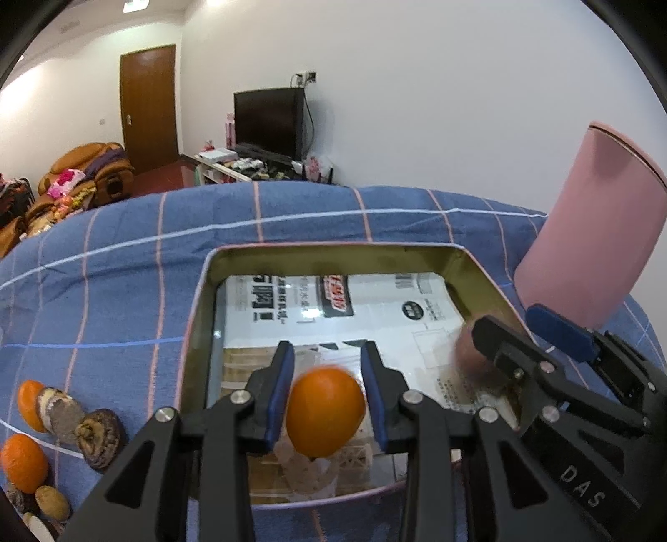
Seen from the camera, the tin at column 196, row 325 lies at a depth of 4.8 in.
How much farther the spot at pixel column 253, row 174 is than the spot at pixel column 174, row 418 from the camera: 50.5 in.
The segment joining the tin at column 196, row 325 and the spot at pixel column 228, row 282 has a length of 2.5 in.
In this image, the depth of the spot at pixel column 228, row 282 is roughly 7.1 in.
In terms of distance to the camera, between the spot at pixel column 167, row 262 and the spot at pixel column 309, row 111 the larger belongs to the spot at pixel column 309, row 111.
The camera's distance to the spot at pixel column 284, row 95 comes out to 44.9 in.
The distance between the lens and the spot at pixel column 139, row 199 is 7.5 in.
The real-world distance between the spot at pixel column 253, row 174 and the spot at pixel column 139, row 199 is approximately 51.4 in.
